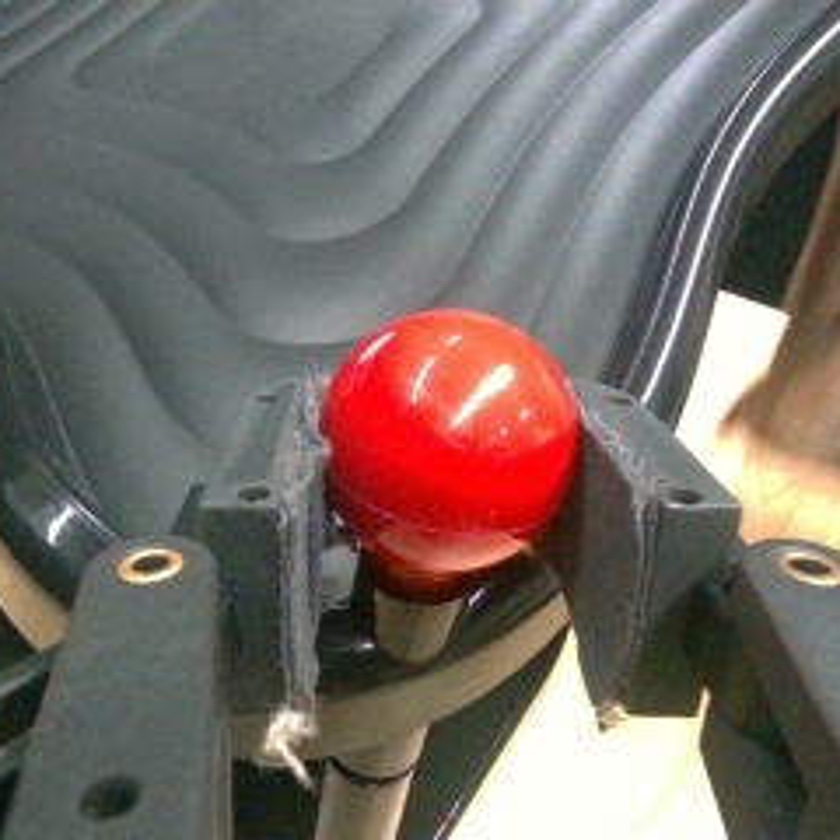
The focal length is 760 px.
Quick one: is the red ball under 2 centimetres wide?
no

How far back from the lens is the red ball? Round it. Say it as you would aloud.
nine centimetres

